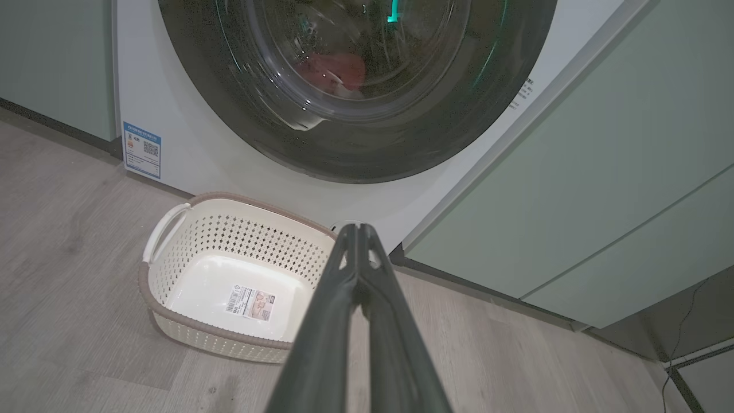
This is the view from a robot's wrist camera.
Please give distance of the door located at 241,114 from the point at 116,241.
Options: 175 mm | 345 mm | 680 mm
=> 345 mm
For the door located at 241,114 and the point at 457,380, which is farther from the camera?
Options: the point at 457,380 | the door located at 241,114
=> the point at 457,380
The point at 116,241 is how far from the camera?
Options: 70 mm | 507 mm | 135 mm | 262 mm
=> 507 mm
Is it the case that the point at 496,76 lies farther from the camera than the point at 248,216?
Options: No | Yes
=> No
What's the camera's distance to the point at 174,331?
Options: 379 mm | 578 mm
=> 379 mm
Using depth, how far is the point at 248,216 from the point at 496,76?
Options: 474 mm | 691 mm
=> 474 mm
How far back from the lens is the point at 533,334?
Options: 1794 mm | 903 mm
=> 903 mm
Estimate the camera's range to the point at 149,359.
Options: 114 mm | 218 mm | 415 mm | 60 mm
=> 415 mm
